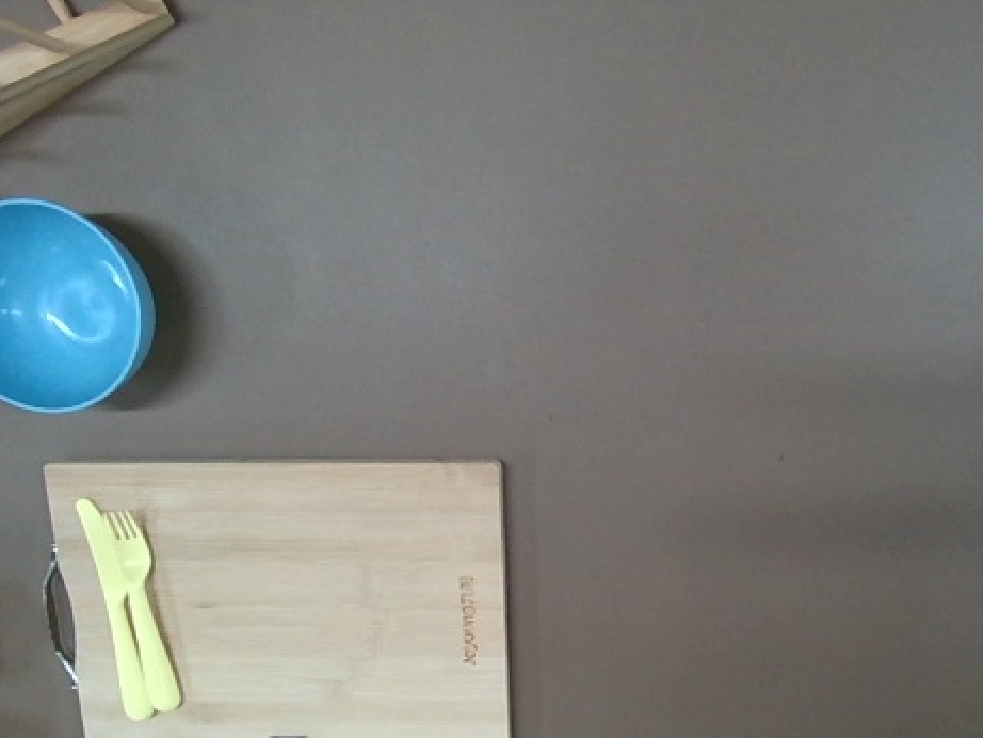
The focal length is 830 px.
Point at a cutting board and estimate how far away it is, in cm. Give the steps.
Position in the image: (329, 596)
Edges: (74, 616), (504, 614)
Apparent size = √((504 − 74)² + (616 − 614)²) = 430 px
Real size ≈ 32.4 cm
Distance = focal length × real size / apparent size = 830 × 32.4 / 430 = 62.5 cm
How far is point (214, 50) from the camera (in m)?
0.543
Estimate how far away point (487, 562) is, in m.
0.600
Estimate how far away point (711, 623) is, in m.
0.621
